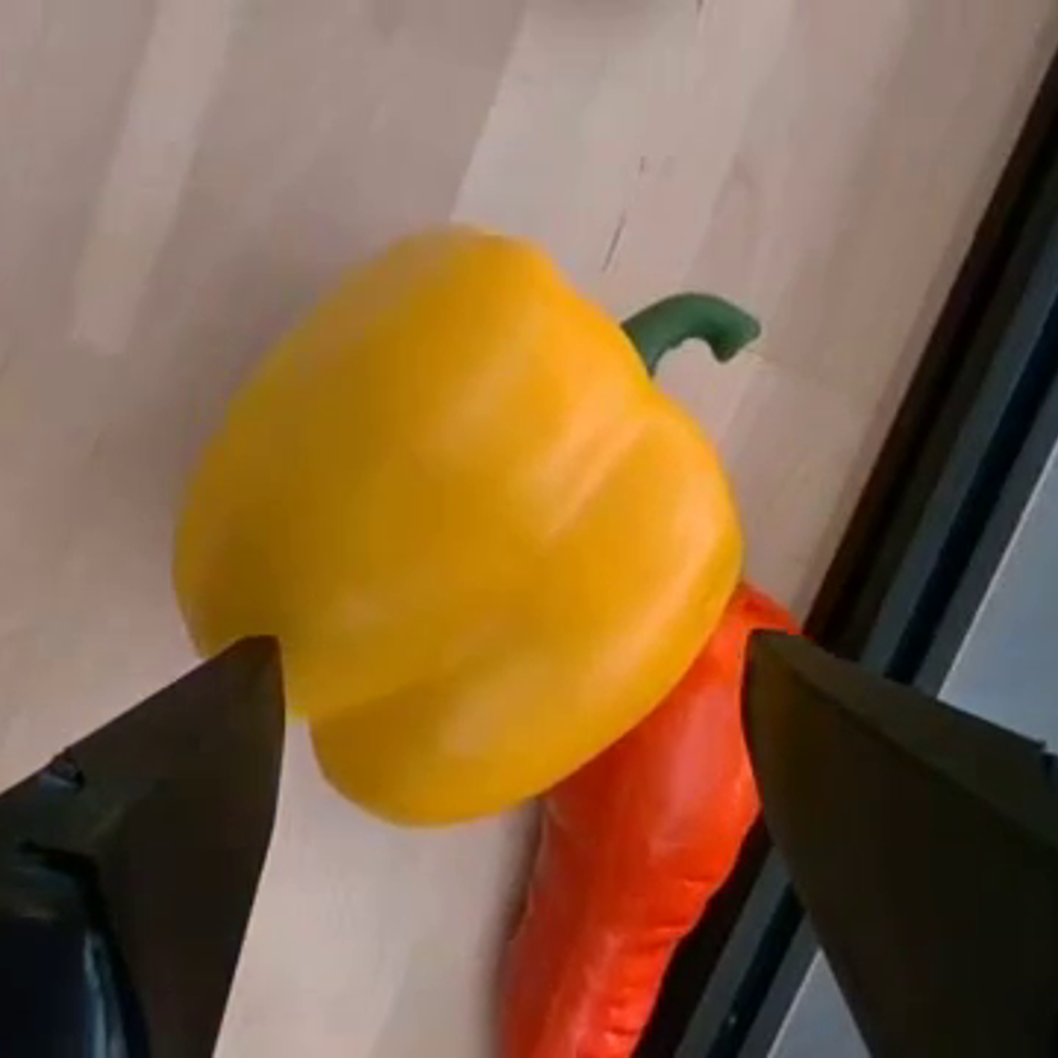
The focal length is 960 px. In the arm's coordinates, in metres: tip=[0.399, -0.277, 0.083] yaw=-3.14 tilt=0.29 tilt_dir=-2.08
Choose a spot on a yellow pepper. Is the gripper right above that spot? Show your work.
Yellow pepper: pixel (456, 559)
Where the gripper would land: (477, 671)
Offset right in the image ≈ -0.003 m
Offset up in the image ≈ 0.014 m
Image right, in the arm's axes = (cos(yaw), sin(yaw)) = (cos(-3.14), sin(-3.14)) = (-1.000, -0.002)
Image up, in the arm's axes = (-sin(yaw), cos(yaw)) = (0.002, -1.000)
Move = offset right × image right + offset up × image up = -0.003 × (-1.000, -0.002) + 0.014 × (0.002, -1.000) = (0.003, -0.014) m
Goal = tip + move = (0.399, -0.277) + (0.003, -0.014) = (0.402, -0.291) m
Length of the move = √(0.003² + (-0.014)²) = 0.014 m
Lined up (within 0.02 m)? 0.014 < 0.02, so yes
